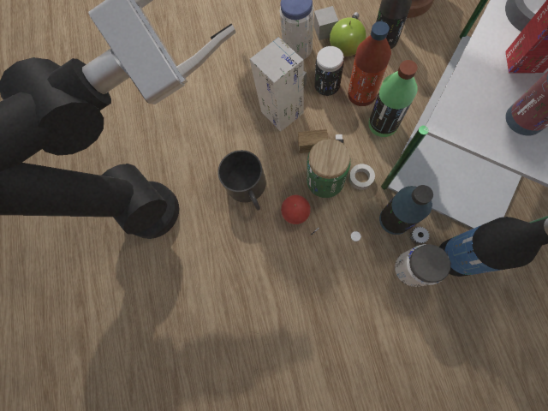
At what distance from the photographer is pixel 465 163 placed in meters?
0.728

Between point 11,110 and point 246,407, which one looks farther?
point 246,407

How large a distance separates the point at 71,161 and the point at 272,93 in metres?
0.521

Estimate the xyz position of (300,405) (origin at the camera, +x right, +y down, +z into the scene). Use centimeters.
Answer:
(5.0, 37.3, 63.8)

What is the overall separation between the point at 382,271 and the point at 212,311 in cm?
35.3

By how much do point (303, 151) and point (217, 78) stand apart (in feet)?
0.971

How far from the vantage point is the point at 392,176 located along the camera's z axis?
0.661 meters

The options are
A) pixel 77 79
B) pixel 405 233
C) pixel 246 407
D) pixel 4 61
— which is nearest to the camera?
pixel 77 79

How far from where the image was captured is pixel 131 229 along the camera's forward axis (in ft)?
2.144

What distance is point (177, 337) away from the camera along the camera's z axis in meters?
0.690

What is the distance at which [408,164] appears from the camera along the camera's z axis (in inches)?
29.06

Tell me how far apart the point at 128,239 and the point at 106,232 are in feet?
0.184

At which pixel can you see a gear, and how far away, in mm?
(422,235), 689 mm

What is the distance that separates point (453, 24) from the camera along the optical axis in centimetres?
83.2

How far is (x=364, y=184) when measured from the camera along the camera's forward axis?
72.3cm

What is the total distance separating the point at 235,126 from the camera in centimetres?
80.8

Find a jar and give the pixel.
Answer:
(297, 26)

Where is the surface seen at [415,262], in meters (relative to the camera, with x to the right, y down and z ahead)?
(0.243, 0.098, 0.586)

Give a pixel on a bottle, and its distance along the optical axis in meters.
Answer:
(407, 209), 0.577 meters
